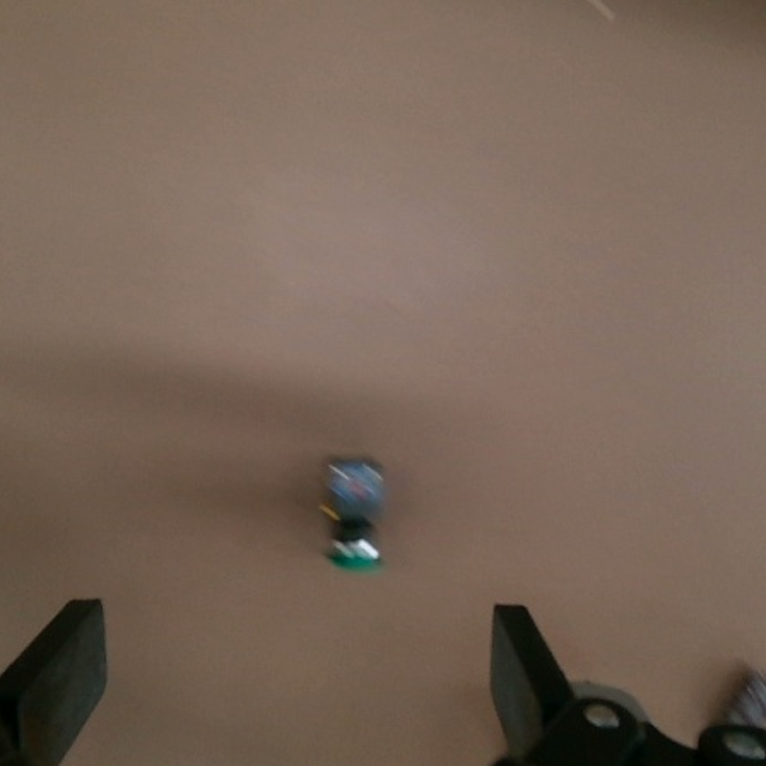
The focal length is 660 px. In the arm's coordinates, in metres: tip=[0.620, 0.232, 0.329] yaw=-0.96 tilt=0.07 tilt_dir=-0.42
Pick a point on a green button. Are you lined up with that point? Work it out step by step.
Green button: at (354, 529)
Spot straight below the gripper: (304, 424)
Gap right in the image ≈ 0.035 m
Gap up in the image ≈ -0.074 m
Image right, in the arm's axes = (cos(yaw), sin(yaw)) = (cos(-0.96), sin(-0.96)) = (0.574, -0.819)
Image up, in the arm's axes = (-sin(yaw), cos(yaw)) = (0.819, 0.574)
Move = gap right × image right + gap up × image up = 0.035 × (0.574, -0.819) + (-0.074) × (0.819, 0.574) = (-0.041, -0.071) m
New position = tip + move = (0.620, 0.232) + (-0.041, -0.071) = (0.579, 0.161) m
Distance to move = √((-0.041)² + (-0.071)²) = 0.082 m
Lined up (within 0.02 m)? 0.082 ≥ 0.02, so no
